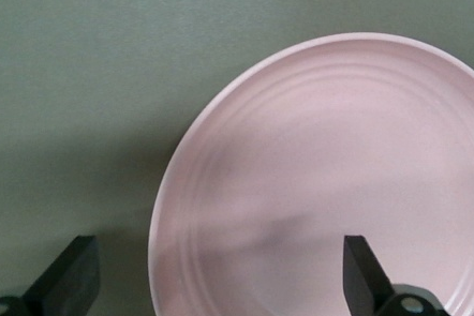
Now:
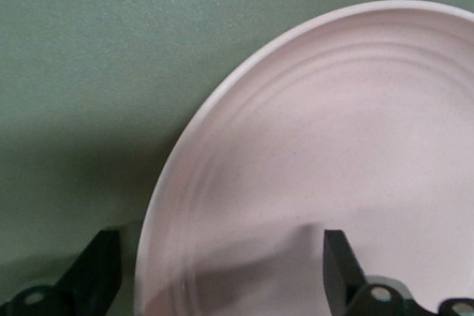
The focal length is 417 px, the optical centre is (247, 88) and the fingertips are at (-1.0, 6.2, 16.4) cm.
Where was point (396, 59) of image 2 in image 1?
[360, 76]
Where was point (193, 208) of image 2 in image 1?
[194, 195]
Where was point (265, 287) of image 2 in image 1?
[257, 262]
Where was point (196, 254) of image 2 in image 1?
[198, 233]
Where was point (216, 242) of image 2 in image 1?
[214, 223]
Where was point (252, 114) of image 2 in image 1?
[240, 122]
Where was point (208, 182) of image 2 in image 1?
[206, 176]
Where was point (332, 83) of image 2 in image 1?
[307, 96]
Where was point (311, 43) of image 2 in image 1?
[289, 65]
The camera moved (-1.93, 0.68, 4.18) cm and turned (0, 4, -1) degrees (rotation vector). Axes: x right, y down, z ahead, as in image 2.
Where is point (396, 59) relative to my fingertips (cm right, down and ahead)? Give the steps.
In image 1: (360, 76)
Lens distortion: small
Without the rotation = (360, 76) rotated by (0, -4, 1) degrees = (329, 78)
Parallax in x = 329 − 396 = -67 px
Pixels from centre = 329 − 247 = 82 px
Depth = (focal length × move right − pixels from centre × move ahead) / parallax = (417 × (-1.93) − 82 × 4.18) / (-67) = (-804.81 − 342.76) / (-67) = -1147.57 / (-67) = 17.1 cm
Right of the camera = (x − centre x) × depth / focal length = (396 − 247) × 17.1 / 417 = 6.1 cm
Down from the camera = (y − centre y) × depth / focal length = (59 − 88) × 17.1 / 417 = -1.2 cm
From the fingertips = (right, down, depth) − fingertips = (6.1, -1.2, 17.1) − (-1.0, 6.2, 16.4) = (7.1, -7.4, 0.7) cm
Between the fingers? no
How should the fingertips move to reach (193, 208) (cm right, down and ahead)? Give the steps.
In image 1: (194, 195)
Lens distortion: small
Without the rotation = (194, 195) rotated by (0, -4, 1) degrees = (162, 195)
Parallax in x = 162 − 193 = -31 px
Pixels from centre = 162 − 247 = -85 px
Depth = (focal length × move right − pixels from centre × move ahead) / parallax = (417 × (-1.93) − (-85) × 4.18) / (-31) = (-804.81 − (-355.3)) / (-31) = -449.51 / (-31) = 14.5 cm
Right of the camera = (x − centre x) × depth / focal length = (193 − 247) × 14.5 / 417 = -1.9 cm
Down from the camera = (y − centre y) × depth / focal length = (208 − 88) × 14.5 / 417 = 4.2 cm
From the fingertips = (right, down, depth) − fingertips = (-1.9, 4.2, 14.5) − (-1.0, 6.2, 16.4) = (-0.9, -2.0, -1.9) cm
Between the fingers? no
